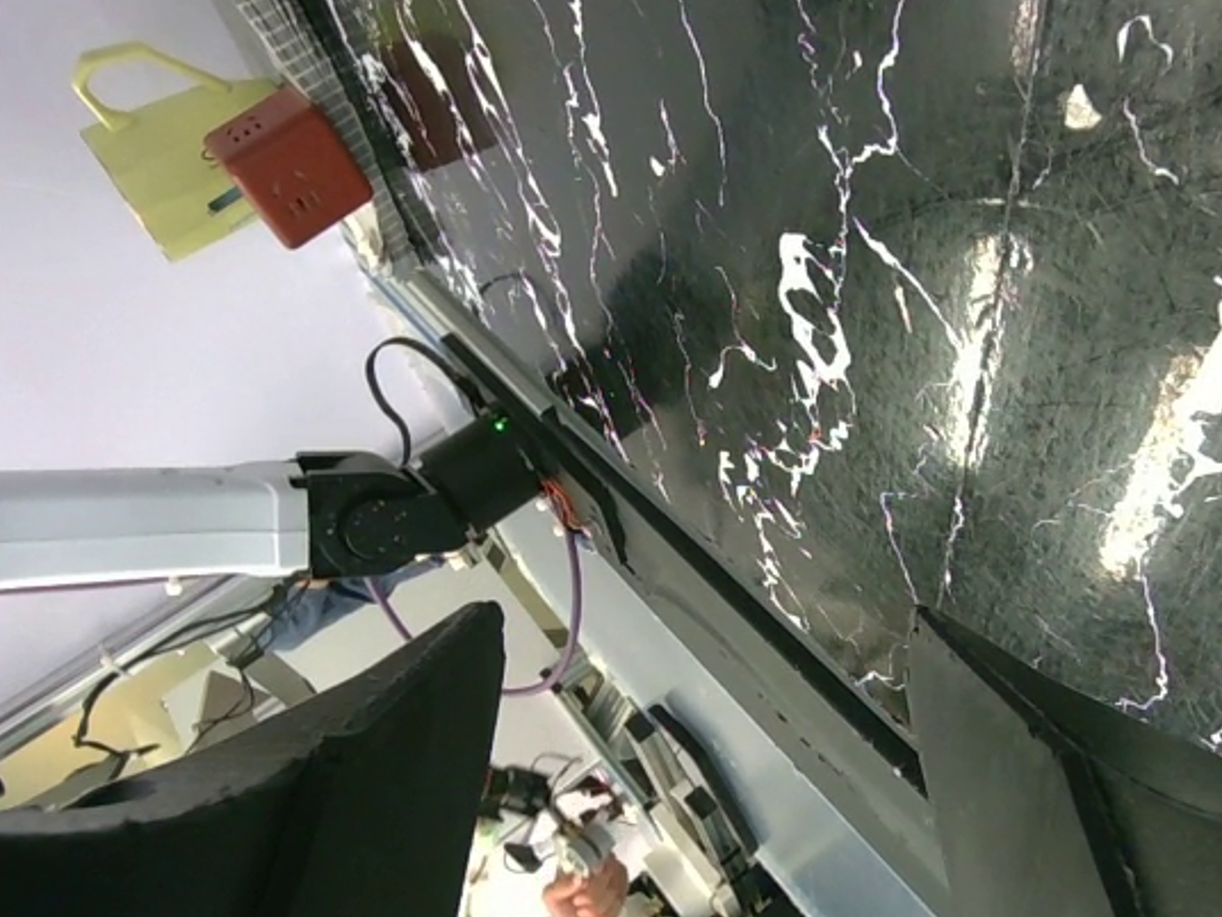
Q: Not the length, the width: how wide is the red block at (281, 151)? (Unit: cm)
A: 5.7 cm.
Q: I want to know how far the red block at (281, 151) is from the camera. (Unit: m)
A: 0.456 m.
